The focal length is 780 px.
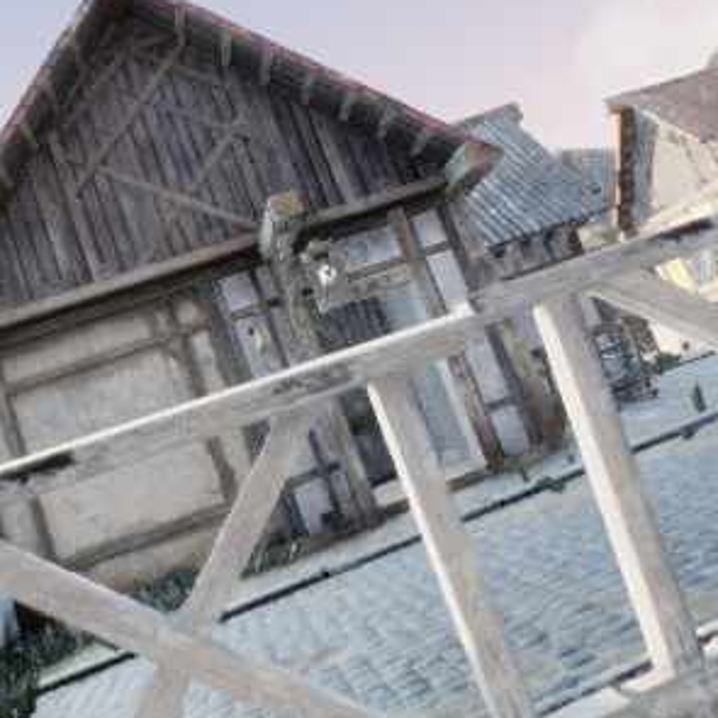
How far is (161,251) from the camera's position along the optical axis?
7601mm

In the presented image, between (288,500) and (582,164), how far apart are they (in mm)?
21019

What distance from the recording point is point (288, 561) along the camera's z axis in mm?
7231

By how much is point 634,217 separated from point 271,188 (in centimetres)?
1435

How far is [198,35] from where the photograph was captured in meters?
7.65

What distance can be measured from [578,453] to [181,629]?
639 centimetres

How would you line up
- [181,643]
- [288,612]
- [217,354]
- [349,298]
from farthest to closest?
[217,354] → [349,298] → [288,612] → [181,643]

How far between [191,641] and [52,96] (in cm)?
689

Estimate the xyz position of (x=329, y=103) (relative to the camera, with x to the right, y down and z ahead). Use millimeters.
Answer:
(-325, -2693, 7921)

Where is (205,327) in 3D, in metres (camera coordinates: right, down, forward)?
(-1.58, -0.35, 7.81)

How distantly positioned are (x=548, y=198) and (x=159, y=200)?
8.56 m

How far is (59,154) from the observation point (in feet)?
24.7

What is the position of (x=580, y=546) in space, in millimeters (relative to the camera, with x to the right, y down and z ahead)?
(1130, 947, 4219)

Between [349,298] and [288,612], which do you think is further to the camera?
[349,298]

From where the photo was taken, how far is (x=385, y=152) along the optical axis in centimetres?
817

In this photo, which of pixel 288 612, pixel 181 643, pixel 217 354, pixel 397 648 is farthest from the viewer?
pixel 217 354

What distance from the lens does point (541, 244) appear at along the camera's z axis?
1420 centimetres

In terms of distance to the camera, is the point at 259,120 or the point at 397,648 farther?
the point at 259,120

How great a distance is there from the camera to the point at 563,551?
424cm

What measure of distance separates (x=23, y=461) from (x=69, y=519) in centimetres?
615

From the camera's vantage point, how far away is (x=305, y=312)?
773cm

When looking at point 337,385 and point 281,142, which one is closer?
point 337,385

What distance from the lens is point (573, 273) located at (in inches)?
78.0
